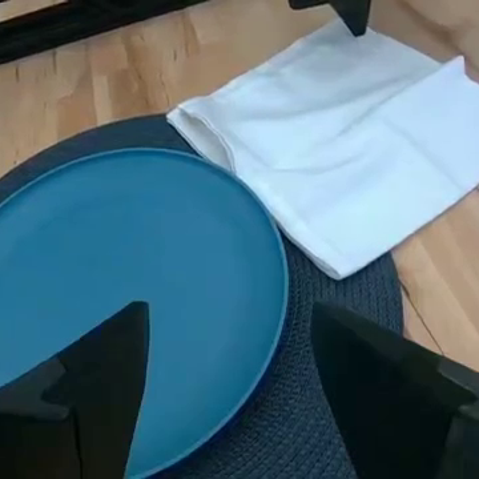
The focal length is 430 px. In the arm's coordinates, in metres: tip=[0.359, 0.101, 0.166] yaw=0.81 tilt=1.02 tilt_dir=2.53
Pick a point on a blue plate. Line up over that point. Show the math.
Blue plate: pixel (137, 225)
Where the gripper would land: (275, 450)
Offset right in the picture ≈ -0.091 m
Offset up in the picture ≈ 0.171 m
Picture right, in the arm's axes = (cos(yaw), sin(yaw)) = (cos(0.81), sin(0.81)) = (0.689, 0.724)
Picture up, in the arm's axes = (-sin(yaw), cos(yaw)) = (-0.724, 0.689)
Move = offset right × picture right + offset up × picture up = -0.091 × (0.689, 0.724) + 0.171 × (-0.724, 0.689) = (-0.187, 0.052) m
New position = tip + move = (0.359, 0.101) + (-0.187, 0.052) = (0.172, 0.153) m
Length of the move = √((-0.187)² + 0.052²) = 0.194 m
Already lined up (within 0.02 m)? 0.194 ≥ 0.02, so no
